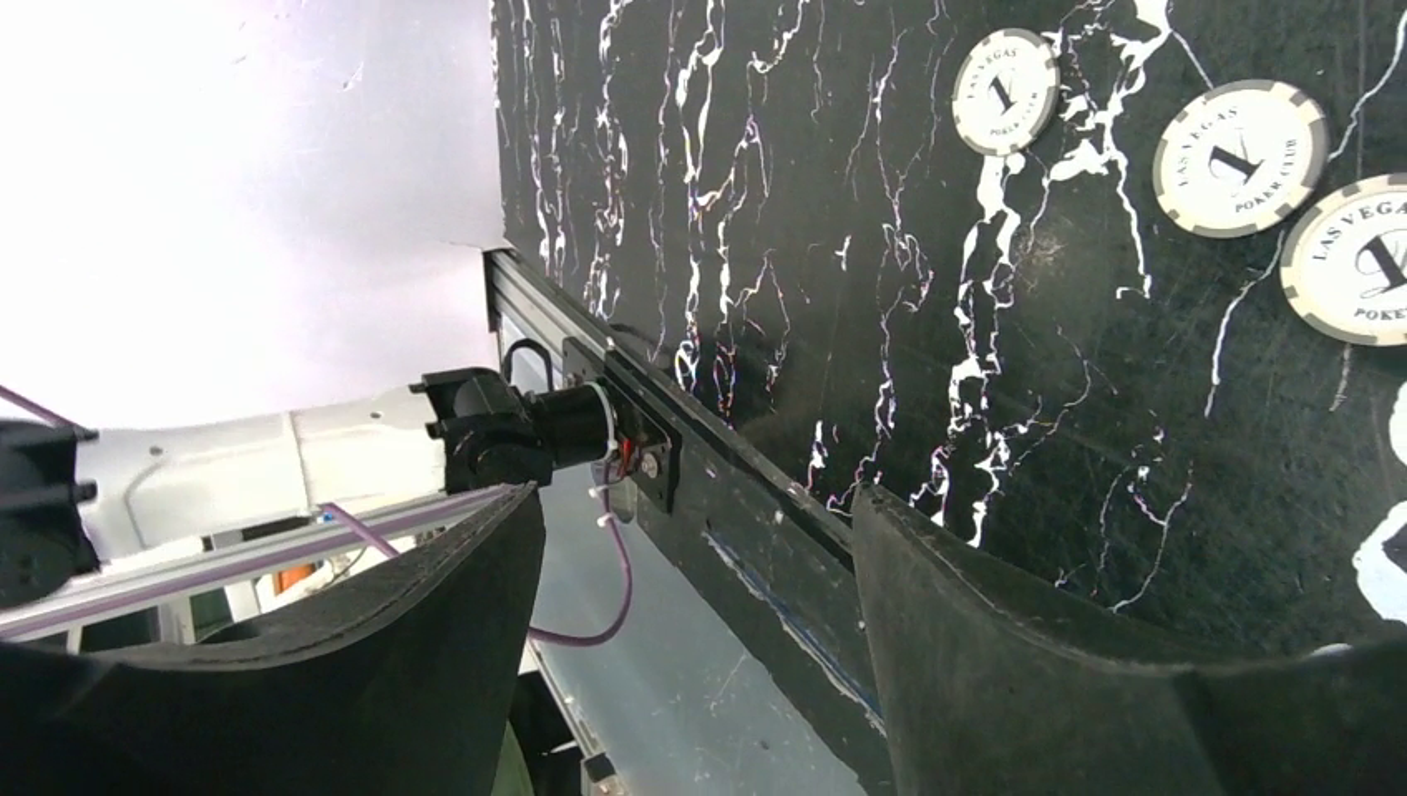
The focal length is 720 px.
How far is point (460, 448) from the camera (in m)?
0.49
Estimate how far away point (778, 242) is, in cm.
36.4
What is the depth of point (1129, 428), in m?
0.23
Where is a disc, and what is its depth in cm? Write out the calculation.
Pixel: (1243, 148)
Opposite edges: (1241, 82), (1241, 236)
Span in the image = 236 - 82 = 154 px
Real span ≈ 3.9 cm
Distance = focal length * real span / span in the image = 720 * 3.9 / 154 = 18.2 cm
